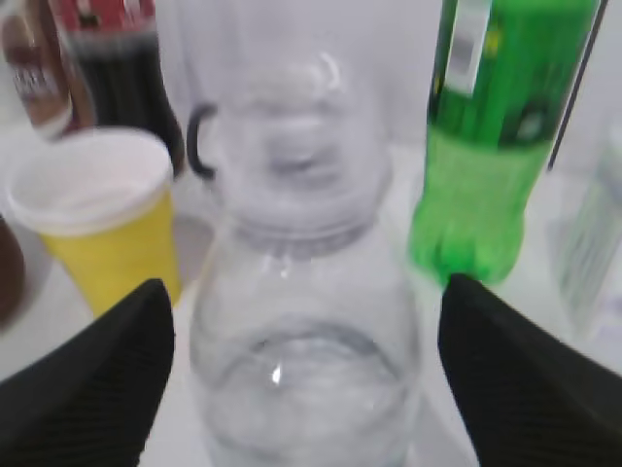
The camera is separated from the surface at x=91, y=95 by 0.303 m.
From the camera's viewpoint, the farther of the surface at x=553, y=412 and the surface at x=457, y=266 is the surface at x=457, y=266.
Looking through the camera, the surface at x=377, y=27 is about 0.335 m away.
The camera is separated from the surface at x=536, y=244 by 0.249 m.
